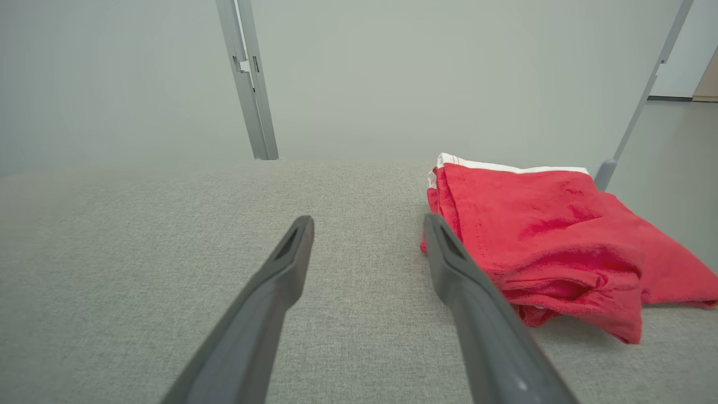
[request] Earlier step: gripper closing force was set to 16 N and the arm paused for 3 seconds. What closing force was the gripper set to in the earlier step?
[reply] The gripper closing force was set to 16 N.
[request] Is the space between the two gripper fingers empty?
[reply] Yes, nothing is held between the fingers.
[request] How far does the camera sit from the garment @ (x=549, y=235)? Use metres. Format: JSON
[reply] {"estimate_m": 0.209}
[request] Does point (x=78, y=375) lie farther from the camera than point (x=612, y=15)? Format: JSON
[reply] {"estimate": false}
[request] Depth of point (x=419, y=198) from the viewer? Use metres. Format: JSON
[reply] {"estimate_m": 0.348}
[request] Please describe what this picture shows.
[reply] Two dark gripper fingers reach over a grey textured surface, with a bundle of folded red fabric on the right and pale panels behind.
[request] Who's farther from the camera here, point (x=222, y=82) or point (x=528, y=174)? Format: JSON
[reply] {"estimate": "point (x=222, y=82)"}
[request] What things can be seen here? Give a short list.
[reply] Folded red fabric, grey textured surface, pale panels, gripper fingers
